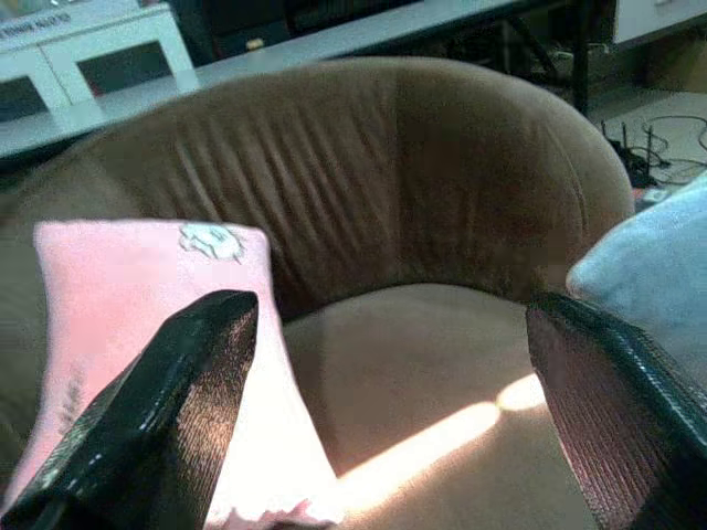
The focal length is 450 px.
Prompt: Camera-to-surface at column 260, row 232 range (centimetres)? Format: JSON
Response: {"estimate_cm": 64.6}

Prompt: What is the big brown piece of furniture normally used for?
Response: It is normally used for sitting on.

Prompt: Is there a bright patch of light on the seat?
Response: Yes, there is a bright patch of light on the seat.

Prompt: Assess if the surface at column 236, row 173 is at a larger distance from the camera than the pink pillow @ column 133, row 331. Format: JSON
Response: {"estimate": true}

Prompt: Depth of the surface at column 453, row 453 from the viewer (centimetres)? Format: JSON
Response: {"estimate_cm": 45.6}

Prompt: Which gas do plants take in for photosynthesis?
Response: Plants take in carbon dioxide for photosynthesis.

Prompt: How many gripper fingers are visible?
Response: Two gripper fingers are visible.

